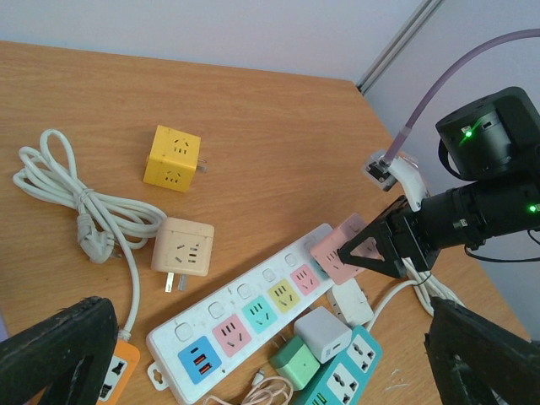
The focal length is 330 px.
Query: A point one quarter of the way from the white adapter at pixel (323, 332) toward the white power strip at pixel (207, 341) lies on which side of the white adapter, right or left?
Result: left
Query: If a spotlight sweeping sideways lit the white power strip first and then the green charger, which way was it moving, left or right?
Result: right
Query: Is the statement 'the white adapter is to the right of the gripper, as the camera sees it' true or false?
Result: true
